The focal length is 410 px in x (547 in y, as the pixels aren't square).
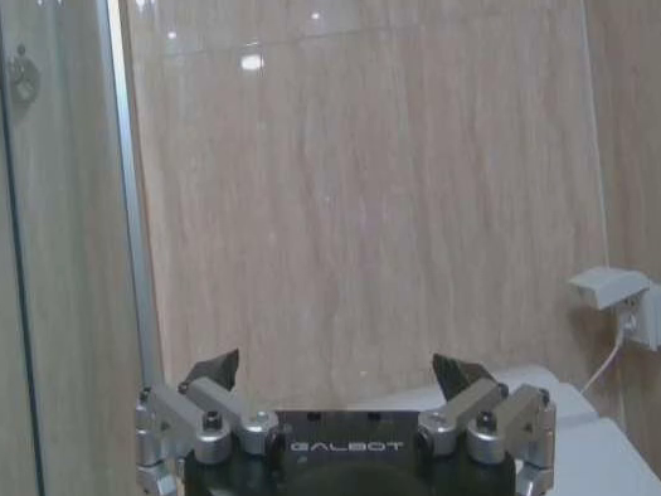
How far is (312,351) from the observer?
0.915m

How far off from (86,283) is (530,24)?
1.042 metres

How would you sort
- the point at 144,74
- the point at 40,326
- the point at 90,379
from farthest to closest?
the point at 144,74 > the point at 90,379 > the point at 40,326

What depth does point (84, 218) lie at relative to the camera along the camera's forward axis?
689 mm

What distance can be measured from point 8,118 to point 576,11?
45.45 inches

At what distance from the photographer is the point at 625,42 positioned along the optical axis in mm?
892

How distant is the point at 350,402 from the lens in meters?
0.914

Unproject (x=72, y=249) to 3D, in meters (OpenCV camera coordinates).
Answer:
(-0.413, 0.002, 0.636)

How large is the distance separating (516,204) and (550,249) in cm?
11.7

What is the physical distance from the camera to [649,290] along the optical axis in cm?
86.3

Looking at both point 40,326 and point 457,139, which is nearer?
point 40,326

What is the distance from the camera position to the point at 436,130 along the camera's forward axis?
95.6cm

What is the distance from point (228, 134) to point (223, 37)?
0.536 feet

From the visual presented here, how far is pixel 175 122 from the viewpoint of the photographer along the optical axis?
892 mm

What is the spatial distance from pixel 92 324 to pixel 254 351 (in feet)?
1.082

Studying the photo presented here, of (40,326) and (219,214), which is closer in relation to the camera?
(40,326)

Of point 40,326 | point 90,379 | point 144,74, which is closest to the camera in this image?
point 40,326

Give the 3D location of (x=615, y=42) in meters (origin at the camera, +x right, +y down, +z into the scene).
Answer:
(0.635, -0.346, 0.916)

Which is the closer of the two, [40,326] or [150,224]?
[40,326]

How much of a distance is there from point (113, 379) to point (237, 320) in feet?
0.835

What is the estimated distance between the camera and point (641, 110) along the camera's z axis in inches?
34.38

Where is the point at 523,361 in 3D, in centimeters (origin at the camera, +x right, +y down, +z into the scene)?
(45.2, 20.2, 97.9)

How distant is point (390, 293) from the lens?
0.941 m
